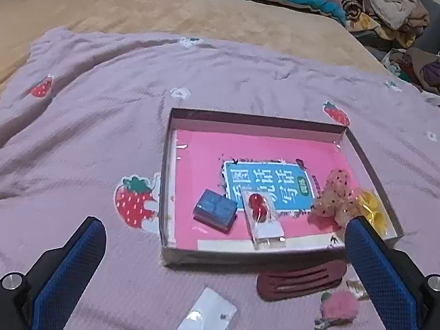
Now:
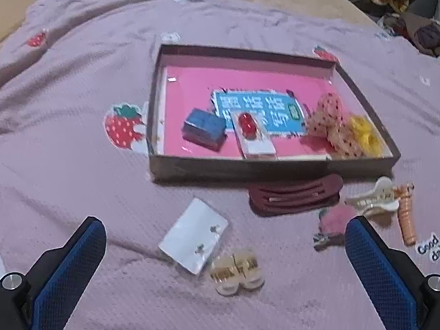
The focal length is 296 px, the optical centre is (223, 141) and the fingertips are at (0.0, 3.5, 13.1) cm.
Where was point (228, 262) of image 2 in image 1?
out of view
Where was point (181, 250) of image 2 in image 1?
out of view
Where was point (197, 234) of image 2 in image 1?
[208, 322]
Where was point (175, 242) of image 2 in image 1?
out of view
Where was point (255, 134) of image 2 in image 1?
[264, 217]
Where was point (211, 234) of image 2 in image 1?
[220, 321]
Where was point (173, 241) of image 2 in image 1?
out of view
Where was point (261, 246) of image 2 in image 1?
out of view
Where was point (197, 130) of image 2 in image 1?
[208, 213]
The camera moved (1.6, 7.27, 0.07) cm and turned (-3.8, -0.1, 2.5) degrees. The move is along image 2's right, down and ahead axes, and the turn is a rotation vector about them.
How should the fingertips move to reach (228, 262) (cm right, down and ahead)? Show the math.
In image 1: out of view, so can't triangulate
Depth: about 23.2 cm
Right of the camera: about 0.4 cm
Down from the camera: about 10.1 cm
Offset = (right, down, depth) - fingertips = (0.4, 10.1, 23.2) - (0.0, 3.5, 13.1) = (0.4, 6.6, 10.1) cm
Is that point where the fingertips would close? no
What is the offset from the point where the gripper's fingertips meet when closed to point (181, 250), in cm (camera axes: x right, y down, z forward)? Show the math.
In image 1: out of view, so can't triangulate
Depth: about 23.4 cm
Right of the camera: about -3.5 cm
Down from the camera: about 9.2 cm
Offset = (right, down, depth) - fingertips = (-3.5, 9.2, 23.4) - (0.0, 3.5, 13.1) = (-3.5, 5.7, 10.3) cm
Is that point where the fingertips would close? no
